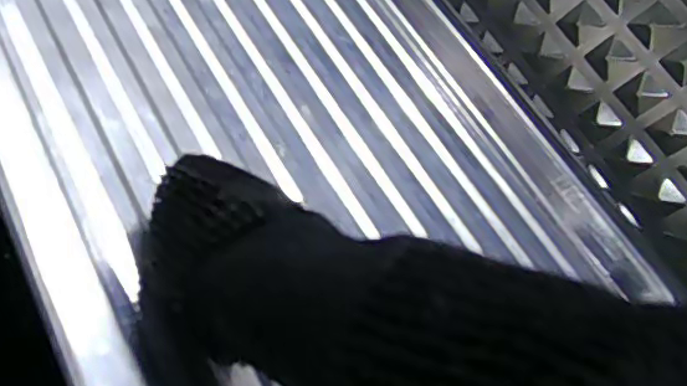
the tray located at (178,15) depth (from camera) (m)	0.146
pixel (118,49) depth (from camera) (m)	0.126
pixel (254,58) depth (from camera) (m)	0.155
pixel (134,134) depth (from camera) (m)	0.116
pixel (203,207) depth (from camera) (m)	0.092
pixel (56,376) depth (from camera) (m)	0.084
